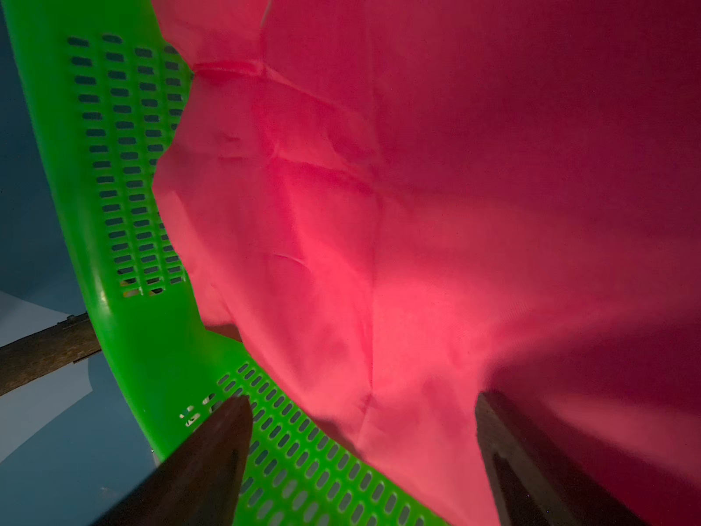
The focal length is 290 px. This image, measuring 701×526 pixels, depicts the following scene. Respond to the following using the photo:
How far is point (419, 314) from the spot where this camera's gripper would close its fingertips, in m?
0.038

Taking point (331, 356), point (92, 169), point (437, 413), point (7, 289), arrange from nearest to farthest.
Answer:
point (437, 413), point (331, 356), point (92, 169), point (7, 289)

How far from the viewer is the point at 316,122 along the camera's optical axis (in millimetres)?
104

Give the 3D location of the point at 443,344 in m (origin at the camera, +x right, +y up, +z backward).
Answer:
(0.031, -0.025, -0.097)

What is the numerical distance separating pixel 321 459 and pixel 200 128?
157 millimetres

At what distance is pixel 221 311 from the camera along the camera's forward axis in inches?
6.81

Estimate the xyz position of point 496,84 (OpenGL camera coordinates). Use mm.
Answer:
(36, 41, -70)

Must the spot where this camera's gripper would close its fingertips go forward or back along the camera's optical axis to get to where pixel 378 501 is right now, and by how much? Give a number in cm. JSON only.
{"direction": "forward", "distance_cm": 4.2}

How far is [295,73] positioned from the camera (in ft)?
0.338

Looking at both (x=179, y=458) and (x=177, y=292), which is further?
(x=177, y=292)

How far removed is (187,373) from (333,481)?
0.107m

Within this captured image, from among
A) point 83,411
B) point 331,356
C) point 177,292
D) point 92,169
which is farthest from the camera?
point 83,411

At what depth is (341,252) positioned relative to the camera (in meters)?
0.112

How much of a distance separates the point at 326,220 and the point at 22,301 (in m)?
0.620

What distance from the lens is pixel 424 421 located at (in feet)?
0.361

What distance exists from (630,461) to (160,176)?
0.630ft

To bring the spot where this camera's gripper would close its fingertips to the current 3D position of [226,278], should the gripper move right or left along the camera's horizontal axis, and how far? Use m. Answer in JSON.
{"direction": "left", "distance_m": 0.059}

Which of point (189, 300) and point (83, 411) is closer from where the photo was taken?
point (189, 300)

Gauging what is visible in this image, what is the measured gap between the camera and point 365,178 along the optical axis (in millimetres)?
100

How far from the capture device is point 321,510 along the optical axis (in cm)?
13.7

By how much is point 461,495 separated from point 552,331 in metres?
0.068

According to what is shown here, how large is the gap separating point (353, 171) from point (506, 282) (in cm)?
5.8

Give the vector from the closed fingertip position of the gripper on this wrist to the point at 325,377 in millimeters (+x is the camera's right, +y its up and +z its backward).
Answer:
(-13, 0, -37)

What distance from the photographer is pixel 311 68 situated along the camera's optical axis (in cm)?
9.8

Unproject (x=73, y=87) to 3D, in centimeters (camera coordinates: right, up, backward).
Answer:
(-13.3, 7.8, -14.1)

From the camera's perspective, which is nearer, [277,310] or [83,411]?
[277,310]

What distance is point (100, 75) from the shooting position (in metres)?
0.144
